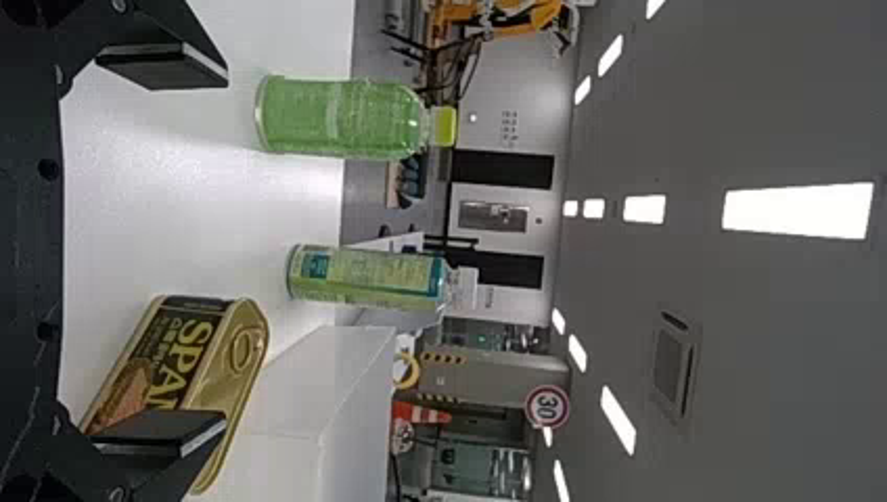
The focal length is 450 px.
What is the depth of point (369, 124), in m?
0.34
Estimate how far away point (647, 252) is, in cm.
491.2
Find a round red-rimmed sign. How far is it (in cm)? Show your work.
Pixel: (547, 408)
Endpoints: (526, 406), (570, 406)
Size in the image = 570 − 526 = 44 px
Actual size ≈ 45.2 cm
Distance = focal length × actual size ÷ size in the image = 450 × 45.2 ÷ 44 = 462.3 cm
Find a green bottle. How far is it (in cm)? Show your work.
Pixel: (358, 120)
Endpoints: (353, 158), (358, 83)
Size in the image = √((358 − 353)² + (158 − 83)²) = 75 px
Actual size ≈ 5.7 cm
Distance = focal length × actual size ÷ size in the image = 450 × 5.7 ÷ 75 = 34.2 cm
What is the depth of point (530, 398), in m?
4.72
